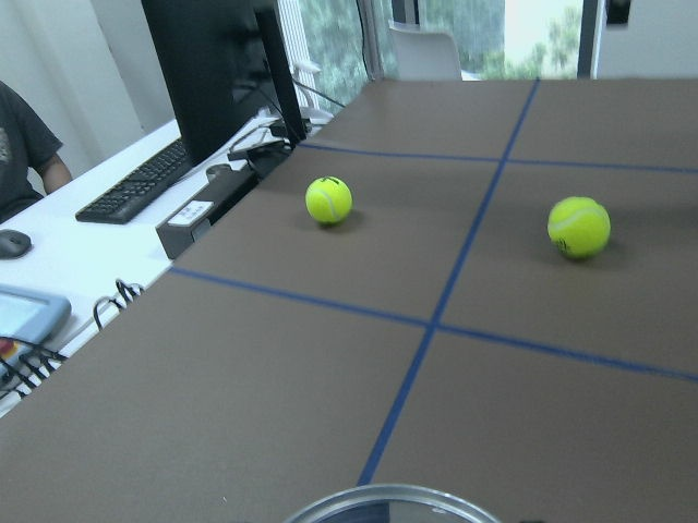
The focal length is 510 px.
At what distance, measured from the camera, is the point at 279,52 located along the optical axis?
848mm

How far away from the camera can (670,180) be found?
1.978 ft

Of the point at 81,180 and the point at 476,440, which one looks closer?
the point at 476,440

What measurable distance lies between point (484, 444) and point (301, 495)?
15.2cm

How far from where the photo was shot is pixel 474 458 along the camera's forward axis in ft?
1.310

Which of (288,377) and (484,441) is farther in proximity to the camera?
(288,377)

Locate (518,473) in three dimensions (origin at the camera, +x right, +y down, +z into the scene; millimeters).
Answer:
(129, 160, 384)

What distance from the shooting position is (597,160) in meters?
0.655

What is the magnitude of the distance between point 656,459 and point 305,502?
0.873 feet

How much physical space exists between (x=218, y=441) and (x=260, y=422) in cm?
3.9

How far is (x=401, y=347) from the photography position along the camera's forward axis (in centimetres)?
49.2

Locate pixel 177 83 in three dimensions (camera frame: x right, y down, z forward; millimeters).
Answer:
(-244, -257, 720)

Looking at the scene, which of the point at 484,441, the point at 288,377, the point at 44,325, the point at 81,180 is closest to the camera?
the point at 484,441

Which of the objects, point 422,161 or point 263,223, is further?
point 422,161

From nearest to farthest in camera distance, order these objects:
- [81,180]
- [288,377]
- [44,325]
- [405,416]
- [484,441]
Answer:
[484,441] → [405,416] → [288,377] → [44,325] → [81,180]

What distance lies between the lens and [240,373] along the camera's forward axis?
50.3cm

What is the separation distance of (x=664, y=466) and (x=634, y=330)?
129mm

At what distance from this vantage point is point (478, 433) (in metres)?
0.414

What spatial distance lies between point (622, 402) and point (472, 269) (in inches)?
7.76

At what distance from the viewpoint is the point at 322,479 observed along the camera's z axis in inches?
16.06

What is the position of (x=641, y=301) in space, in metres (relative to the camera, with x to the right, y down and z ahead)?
(0.279, 0.036, 0.481)

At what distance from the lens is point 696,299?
1.547 ft

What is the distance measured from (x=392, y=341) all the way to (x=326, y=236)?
19.2 centimetres
